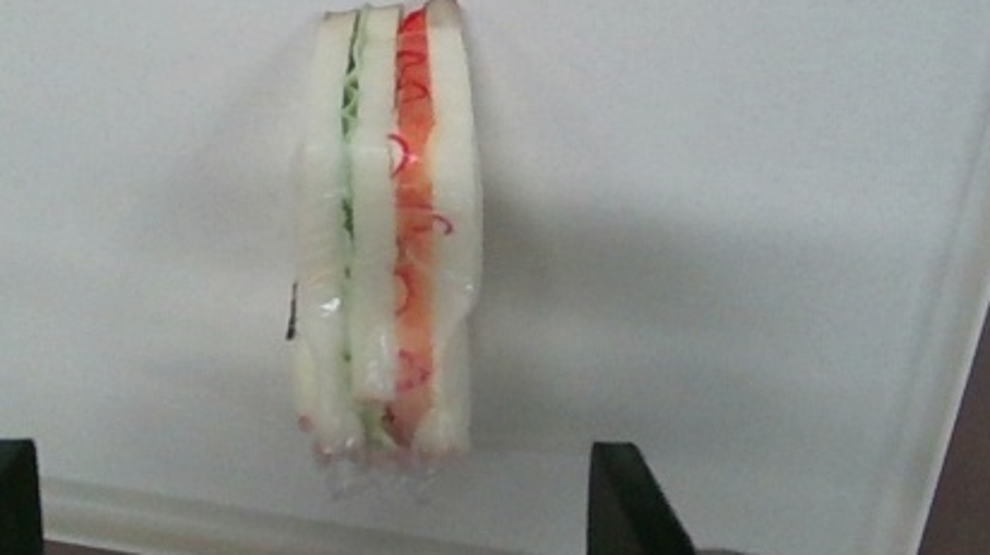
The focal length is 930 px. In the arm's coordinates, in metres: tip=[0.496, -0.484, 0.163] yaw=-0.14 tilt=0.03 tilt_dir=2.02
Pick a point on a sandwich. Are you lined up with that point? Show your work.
Sandwich: pixel (390, 231)
Spot straight below the gripper: (351, 294)
Offset right in the image ≈ 0.012 m
Offset up in the image ≈ 0.018 m
Image right, in the arm's axes = (cos(yaw), sin(yaw)) = (cos(-0.14), sin(-0.14)) = (0.990, -0.140)
Image up, in the arm's axes = (-sin(yaw), cos(yaw)) = (0.140, 0.990)
Move = offset right × image right + offset up × image up = 0.012 × (0.990, -0.140) + 0.018 × (0.140, 0.990) = (0.014, 0.016) m
Goal = tip + move = (0.496, -0.484) + (0.014, 0.016) = (0.510, -0.468) m
Length of the move = √(0.014² + 0.016²) = 0.021 m
Lined up (within 0.02 m)? 0.021 ≥ 0.02, so no
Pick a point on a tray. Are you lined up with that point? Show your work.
Tray: pixel (746, 193)
Spot straight below the gripper: (351, 294)
Offset right in the image ≈ 0.132 m
Offset up in the image ≈ 0.017 m
Image right, in the arm's axes = (cos(yaw), sin(yaw)) = (cos(-0.14), sin(-0.14)) = (0.990, -0.140)
Image up, in the arm's axes = (-sin(yaw), cos(yaw)) = (0.140, 0.990)
Move = offset right × image right + offset up × image up = 0.132 × (0.990, -0.140) + 0.017 × (0.140, 0.990) = (0.133, -0.002) m
Goal = tip + move = (0.496, -0.484) + (0.133, -0.002) = (0.629, -0.486) m
Length of the move = √(0.133² + (-0.002)²) = 0.133 m
Lined up (within 0.02 m)? 0.133 ≥ 0.02, so no
